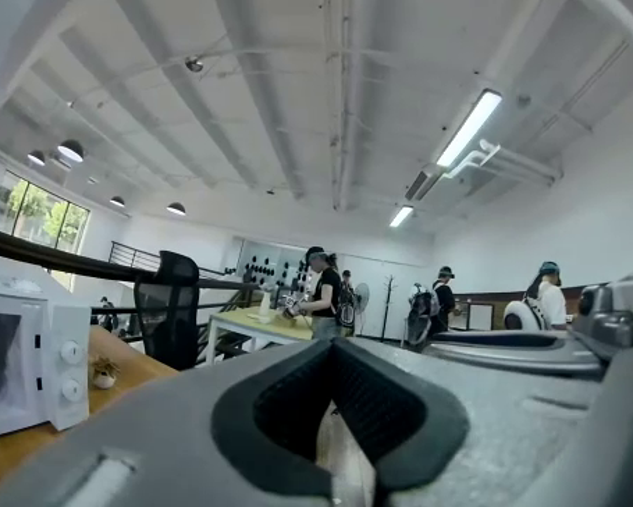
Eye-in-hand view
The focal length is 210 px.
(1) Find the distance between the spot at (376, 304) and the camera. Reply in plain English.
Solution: Measured from the camera, the spot at (376, 304) is 506.0 cm away.
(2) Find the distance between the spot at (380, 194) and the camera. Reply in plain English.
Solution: Measured from the camera, the spot at (380, 194) is 455.5 cm away.
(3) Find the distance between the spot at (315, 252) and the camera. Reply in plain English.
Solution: Measured from the camera, the spot at (315, 252) is 226.8 cm away.
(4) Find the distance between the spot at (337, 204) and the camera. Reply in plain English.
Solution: Measured from the camera, the spot at (337, 204) is 523.7 cm away.
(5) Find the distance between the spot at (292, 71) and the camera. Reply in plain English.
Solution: Measured from the camera, the spot at (292, 71) is 206.5 cm away.
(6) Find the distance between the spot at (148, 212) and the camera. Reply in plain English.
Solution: Measured from the camera, the spot at (148, 212) is 567.5 cm away.
